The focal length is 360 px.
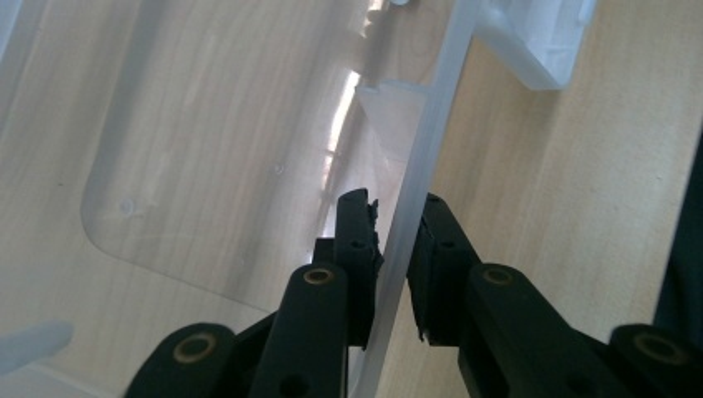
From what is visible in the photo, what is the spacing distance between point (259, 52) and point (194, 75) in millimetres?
40

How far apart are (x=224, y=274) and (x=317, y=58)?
125 mm

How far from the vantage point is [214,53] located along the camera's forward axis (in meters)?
0.20

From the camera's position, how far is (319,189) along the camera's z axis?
0.613ft

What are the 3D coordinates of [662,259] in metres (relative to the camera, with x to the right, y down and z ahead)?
(0.136, 0.026, 0.157)

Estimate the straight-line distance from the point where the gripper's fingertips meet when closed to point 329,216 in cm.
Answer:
7.5

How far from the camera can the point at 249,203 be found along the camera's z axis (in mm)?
191

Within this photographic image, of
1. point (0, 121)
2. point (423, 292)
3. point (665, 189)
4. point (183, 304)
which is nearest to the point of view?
point (423, 292)

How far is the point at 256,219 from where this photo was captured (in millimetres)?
190

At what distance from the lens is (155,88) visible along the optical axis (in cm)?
20.6

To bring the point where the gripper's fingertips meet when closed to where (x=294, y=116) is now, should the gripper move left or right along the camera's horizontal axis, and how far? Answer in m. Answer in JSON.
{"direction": "left", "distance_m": 0.040}

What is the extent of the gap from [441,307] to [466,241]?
16 millimetres

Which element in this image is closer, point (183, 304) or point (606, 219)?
point (606, 219)

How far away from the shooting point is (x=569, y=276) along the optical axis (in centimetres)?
16.2

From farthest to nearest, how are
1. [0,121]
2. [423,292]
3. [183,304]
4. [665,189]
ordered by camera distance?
[0,121] > [183,304] > [665,189] > [423,292]

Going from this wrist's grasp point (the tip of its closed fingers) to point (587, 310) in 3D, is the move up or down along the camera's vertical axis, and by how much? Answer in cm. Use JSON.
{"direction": "down", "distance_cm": 4.3}

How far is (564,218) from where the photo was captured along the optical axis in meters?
0.17

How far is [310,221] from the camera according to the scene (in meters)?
0.19

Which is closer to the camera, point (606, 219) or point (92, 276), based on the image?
point (606, 219)

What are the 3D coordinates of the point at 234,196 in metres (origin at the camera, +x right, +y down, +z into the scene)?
(-0.063, -0.002, 0.193)

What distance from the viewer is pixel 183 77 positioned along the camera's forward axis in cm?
20.4

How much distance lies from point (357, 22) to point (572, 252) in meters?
0.16

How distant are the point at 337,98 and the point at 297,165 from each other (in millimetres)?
40

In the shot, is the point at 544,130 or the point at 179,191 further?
the point at 179,191

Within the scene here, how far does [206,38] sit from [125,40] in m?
0.05

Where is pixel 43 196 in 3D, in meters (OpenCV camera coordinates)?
(-0.180, -0.002, 0.209)

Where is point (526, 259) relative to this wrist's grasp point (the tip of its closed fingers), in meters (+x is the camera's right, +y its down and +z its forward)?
(0.071, 0.020, 0.053)
